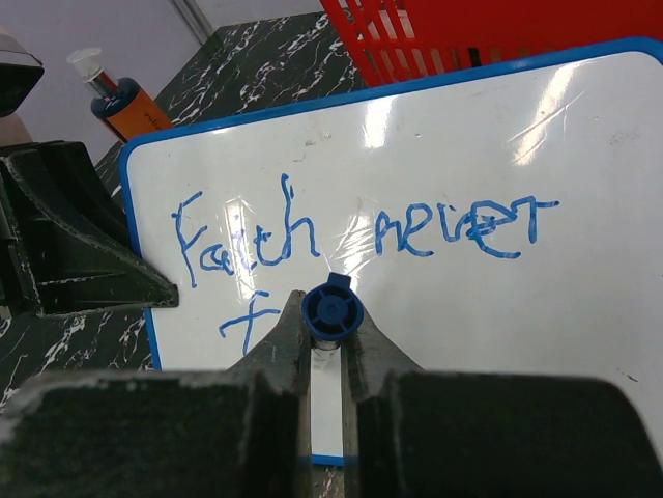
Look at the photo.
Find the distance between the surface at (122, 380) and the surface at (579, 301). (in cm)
20.5
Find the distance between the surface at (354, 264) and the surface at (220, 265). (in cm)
8.6
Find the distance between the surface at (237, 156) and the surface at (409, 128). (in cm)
9.9
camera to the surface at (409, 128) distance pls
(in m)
0.204
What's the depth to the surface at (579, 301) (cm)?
19.1
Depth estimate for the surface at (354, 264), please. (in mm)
223
